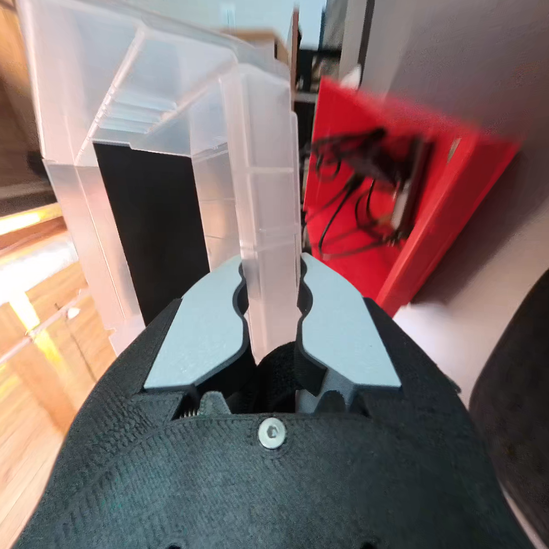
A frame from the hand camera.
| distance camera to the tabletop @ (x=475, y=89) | 203 millimeters |
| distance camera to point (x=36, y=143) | 2488 millimeters |
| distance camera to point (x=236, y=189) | 104 millimeters |
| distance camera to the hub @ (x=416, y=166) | 257 millimeters |
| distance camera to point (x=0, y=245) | 2196 millimeters |
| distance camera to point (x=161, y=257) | 232 millimeters |
